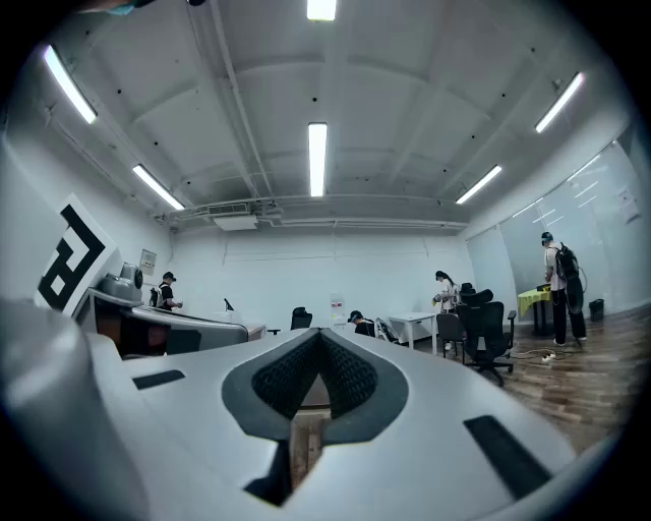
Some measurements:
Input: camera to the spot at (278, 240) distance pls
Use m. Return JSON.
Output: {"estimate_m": 3.42}
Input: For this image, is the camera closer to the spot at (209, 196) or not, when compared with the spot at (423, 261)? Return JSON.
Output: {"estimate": true}
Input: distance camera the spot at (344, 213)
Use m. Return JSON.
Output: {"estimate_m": 3.43}
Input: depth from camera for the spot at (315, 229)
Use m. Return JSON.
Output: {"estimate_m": 3.53}
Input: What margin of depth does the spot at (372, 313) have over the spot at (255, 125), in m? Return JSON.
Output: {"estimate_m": 1.16}
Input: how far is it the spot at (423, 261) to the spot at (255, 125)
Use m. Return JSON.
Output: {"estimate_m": 4.34}
